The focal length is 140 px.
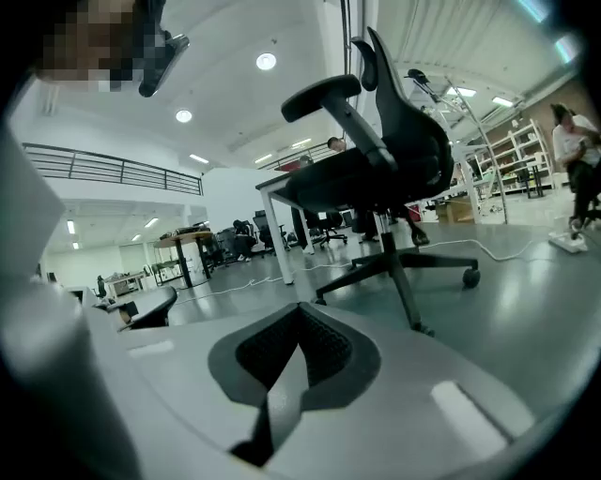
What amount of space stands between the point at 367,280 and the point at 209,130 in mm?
7364

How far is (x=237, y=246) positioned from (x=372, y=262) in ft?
11.159

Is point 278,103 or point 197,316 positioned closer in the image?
point 197,316

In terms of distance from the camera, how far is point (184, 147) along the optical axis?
4.536 meters

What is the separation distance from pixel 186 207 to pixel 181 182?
1197 mm

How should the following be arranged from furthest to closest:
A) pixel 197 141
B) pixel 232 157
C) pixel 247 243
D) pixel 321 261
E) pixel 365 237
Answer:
1. pixel 232 157
2. pixel 197 141
3. pixel 247 243
4. pixel 365 237
5. pixel 321 261

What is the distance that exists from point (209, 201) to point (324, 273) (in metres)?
4.883

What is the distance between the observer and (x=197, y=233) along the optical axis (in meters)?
1.707

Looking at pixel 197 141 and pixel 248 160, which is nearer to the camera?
pixel 197 141

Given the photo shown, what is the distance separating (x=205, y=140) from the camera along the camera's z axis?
4.922m

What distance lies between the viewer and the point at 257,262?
2.631 metres

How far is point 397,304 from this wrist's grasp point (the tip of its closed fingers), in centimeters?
51.5

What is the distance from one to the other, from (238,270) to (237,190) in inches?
114.79

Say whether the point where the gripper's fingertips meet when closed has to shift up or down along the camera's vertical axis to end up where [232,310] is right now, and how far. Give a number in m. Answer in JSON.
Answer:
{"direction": "down", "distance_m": 0.392}

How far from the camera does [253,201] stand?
13.300 feet

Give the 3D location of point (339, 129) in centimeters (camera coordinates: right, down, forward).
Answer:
(175.4, -480.6, 549.8)

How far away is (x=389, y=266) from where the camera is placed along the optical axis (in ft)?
1.478

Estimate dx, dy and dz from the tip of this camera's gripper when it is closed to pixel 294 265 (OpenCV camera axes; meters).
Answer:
(-0.064, 0.285, 1.453)

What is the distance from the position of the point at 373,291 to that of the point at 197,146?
788.7cm

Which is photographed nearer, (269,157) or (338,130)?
(338,130)

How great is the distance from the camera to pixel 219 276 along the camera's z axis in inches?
80.88

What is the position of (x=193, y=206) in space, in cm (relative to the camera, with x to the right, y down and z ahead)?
(-367.4, -98.8, 419.0)

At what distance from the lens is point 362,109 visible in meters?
2.021

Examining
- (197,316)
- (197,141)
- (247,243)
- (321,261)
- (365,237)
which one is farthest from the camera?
(197,141)

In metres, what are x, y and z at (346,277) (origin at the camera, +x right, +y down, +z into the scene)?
(0.173, 0.164, 0.520)

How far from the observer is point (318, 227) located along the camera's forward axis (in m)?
2.264

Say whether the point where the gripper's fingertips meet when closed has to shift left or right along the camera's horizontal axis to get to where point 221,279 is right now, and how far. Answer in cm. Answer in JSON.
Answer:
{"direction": "left", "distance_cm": 106.4}
